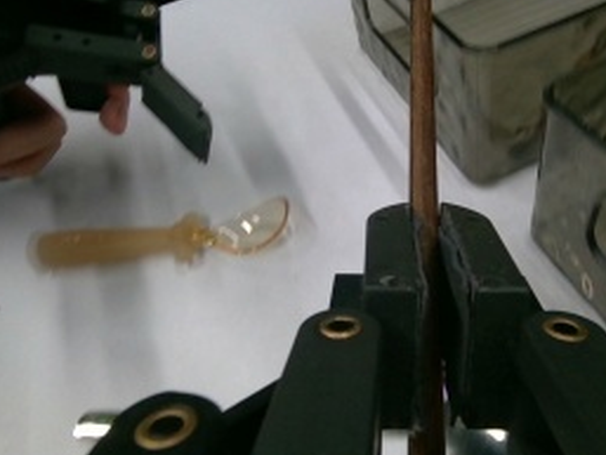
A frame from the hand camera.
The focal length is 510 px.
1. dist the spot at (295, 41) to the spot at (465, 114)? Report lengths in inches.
7.1 in
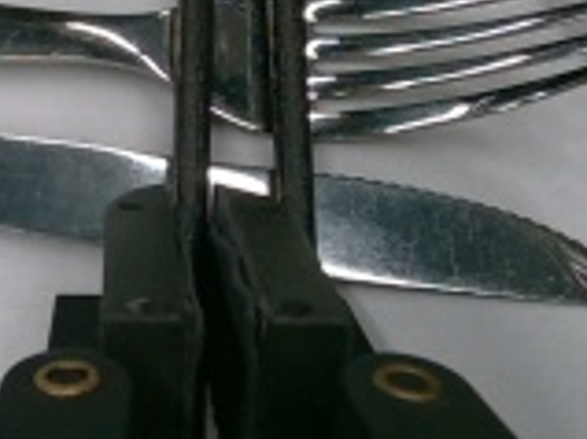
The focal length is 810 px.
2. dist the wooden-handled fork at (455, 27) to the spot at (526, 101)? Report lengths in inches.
0.6 in
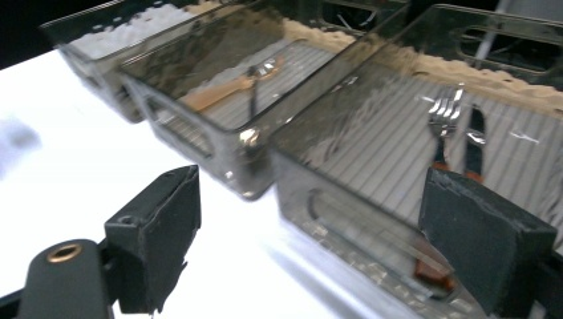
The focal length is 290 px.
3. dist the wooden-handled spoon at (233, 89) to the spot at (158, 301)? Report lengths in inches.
11.8 in
